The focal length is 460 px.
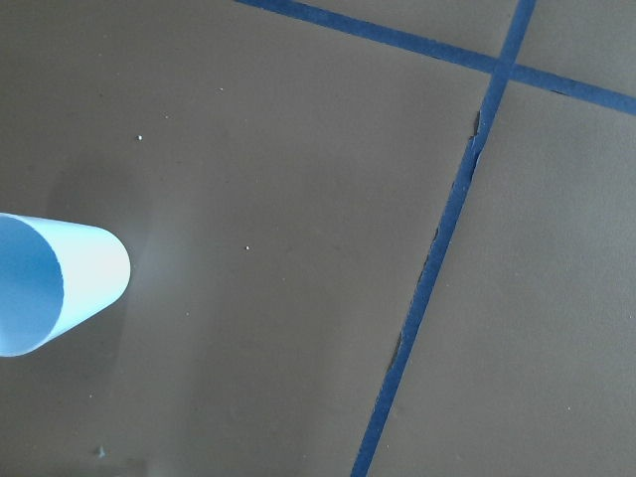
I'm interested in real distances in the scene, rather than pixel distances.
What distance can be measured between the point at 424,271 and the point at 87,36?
279 mm

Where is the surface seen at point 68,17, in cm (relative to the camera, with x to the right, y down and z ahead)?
(-17.4, -15.2, 31.7)

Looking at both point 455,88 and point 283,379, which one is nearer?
point 455,88

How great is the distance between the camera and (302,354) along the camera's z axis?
1.013ft

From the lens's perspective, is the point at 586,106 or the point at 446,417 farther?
the point at 446,417

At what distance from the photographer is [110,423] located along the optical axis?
12.95 inches

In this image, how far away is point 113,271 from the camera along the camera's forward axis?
29.3 centimetres

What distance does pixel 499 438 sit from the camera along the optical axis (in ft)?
0.970

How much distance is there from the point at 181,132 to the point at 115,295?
0.118 m

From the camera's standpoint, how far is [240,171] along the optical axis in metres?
0.307

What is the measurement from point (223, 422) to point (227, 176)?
17.0cm

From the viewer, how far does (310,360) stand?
1.011 ft

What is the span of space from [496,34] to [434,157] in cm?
8.3

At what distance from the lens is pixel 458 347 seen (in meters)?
0.296

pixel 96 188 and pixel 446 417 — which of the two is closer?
pixel 446 417

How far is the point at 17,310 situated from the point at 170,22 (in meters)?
0.207

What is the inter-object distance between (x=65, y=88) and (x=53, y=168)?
0.184 feet

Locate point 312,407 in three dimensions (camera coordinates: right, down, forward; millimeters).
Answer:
(-5, 115, 310)

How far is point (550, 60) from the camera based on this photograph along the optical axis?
27.9 cm

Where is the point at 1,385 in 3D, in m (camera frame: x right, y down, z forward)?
(-0.235, 0.110, 0.339)

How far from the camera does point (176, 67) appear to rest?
309 millimetres
